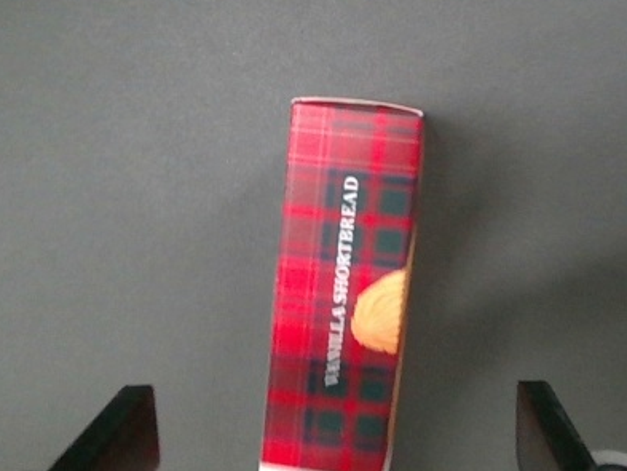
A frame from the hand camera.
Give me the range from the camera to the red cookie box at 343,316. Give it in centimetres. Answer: 19.9 centimetres.
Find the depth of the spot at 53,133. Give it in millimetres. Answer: 308 millimetres.
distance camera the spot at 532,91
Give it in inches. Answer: 10.5 inches.
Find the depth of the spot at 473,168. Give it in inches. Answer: 10.9 inches.
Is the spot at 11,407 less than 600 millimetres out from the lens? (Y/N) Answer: Y.
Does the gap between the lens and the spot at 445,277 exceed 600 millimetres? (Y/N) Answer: N.
